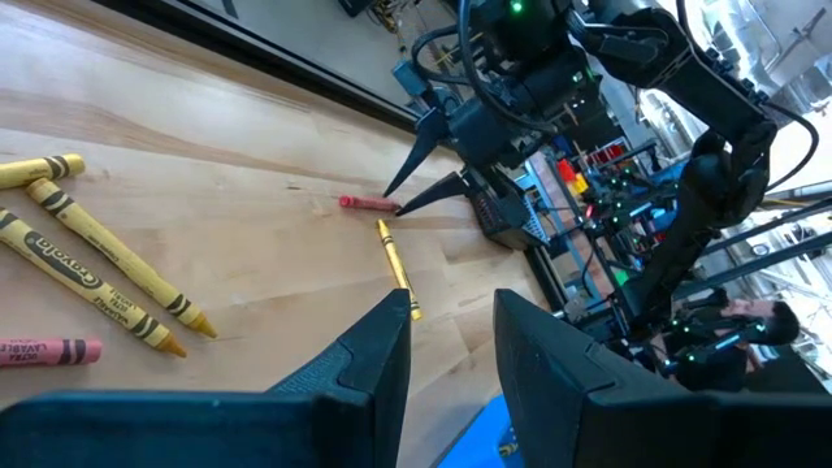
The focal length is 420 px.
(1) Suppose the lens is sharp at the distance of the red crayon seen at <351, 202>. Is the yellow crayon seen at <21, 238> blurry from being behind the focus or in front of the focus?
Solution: In front of the focus.
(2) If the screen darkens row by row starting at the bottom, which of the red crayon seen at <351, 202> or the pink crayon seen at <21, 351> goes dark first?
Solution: The pink crayon.
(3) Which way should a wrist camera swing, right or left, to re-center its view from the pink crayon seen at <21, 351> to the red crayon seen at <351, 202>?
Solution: Right.
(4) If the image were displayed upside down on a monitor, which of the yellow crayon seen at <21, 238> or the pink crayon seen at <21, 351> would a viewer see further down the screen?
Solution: The yellow crayon.
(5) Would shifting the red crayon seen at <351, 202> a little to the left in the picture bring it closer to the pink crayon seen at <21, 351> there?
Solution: Yes.
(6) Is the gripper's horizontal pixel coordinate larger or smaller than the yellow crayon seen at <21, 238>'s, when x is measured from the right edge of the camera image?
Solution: Smaller.
